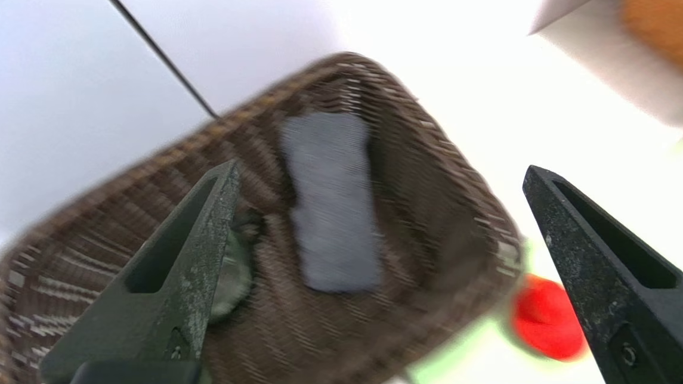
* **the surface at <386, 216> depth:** 31.1 centimeters
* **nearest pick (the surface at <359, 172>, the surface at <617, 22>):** the surface at <359, 172>
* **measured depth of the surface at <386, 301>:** 28.2 centimeters
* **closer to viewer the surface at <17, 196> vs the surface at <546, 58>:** the surface at <17, 196>
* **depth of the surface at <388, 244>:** 30.1 centimeters
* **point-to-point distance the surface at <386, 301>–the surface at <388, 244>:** 4.4 centimeters
